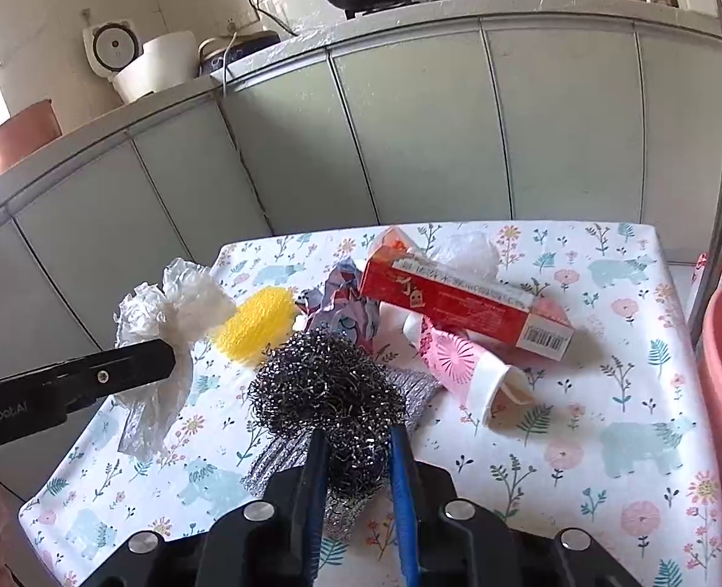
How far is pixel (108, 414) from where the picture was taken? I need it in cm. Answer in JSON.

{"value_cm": 30.0}

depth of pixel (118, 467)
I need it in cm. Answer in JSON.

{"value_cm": 24.8}

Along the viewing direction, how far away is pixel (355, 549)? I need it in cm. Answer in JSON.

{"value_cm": 16.7}

